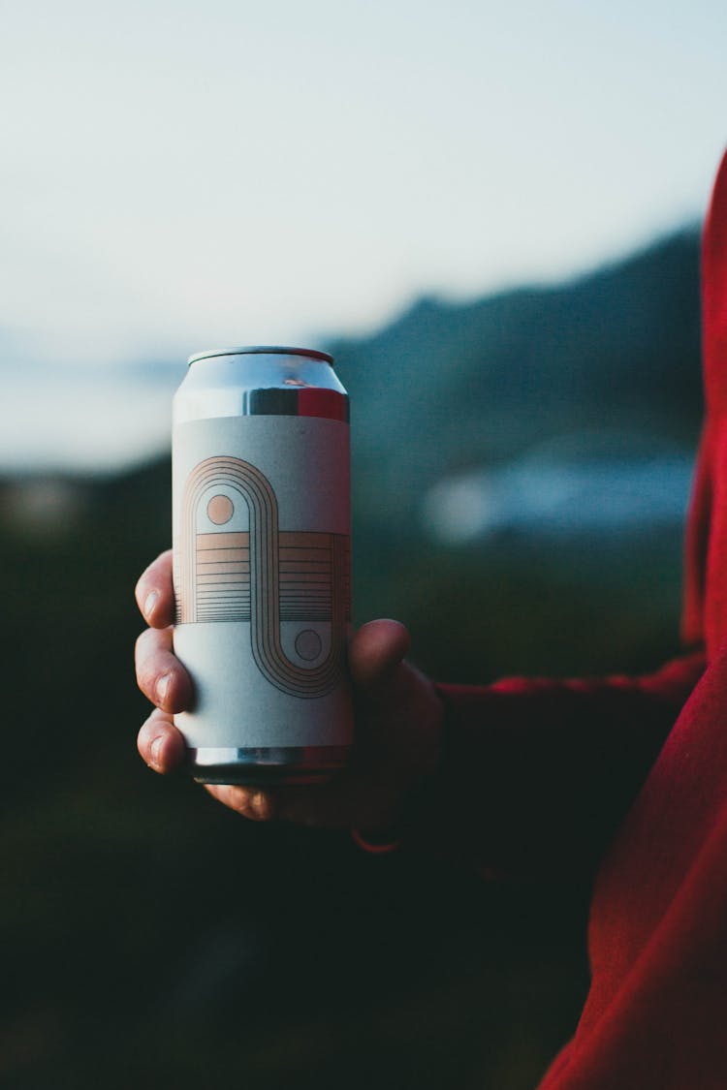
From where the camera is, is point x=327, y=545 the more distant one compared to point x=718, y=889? yep
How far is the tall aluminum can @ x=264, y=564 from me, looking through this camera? 0.590 metres
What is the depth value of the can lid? 0.610 metres
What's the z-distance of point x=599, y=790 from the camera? 0.716 metres
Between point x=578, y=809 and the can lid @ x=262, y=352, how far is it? 0.245 metres
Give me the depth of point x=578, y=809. 0.707 metres
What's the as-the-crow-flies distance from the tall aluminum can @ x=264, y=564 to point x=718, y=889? 0.194 metres
